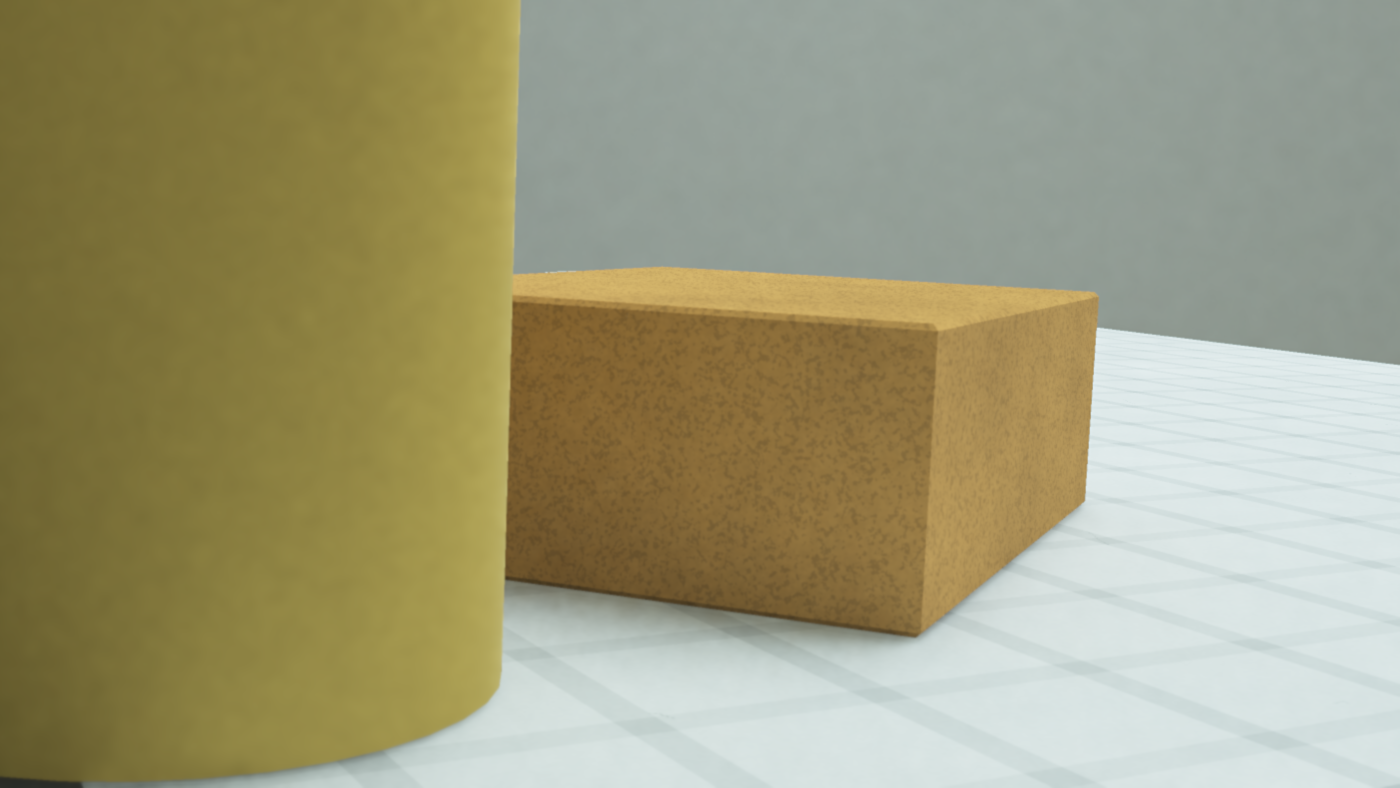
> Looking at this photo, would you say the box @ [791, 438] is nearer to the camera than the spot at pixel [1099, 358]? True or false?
True.
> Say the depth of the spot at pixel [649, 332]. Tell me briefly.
Depth: 21.8 cm.
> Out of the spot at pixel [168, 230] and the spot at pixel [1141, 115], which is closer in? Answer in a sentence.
That's the spot at pixel [168, 230].
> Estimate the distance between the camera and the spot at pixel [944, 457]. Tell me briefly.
Looks like 21.1 cm.
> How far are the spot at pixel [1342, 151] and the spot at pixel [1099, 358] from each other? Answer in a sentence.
That's roughly 303.6 cm.
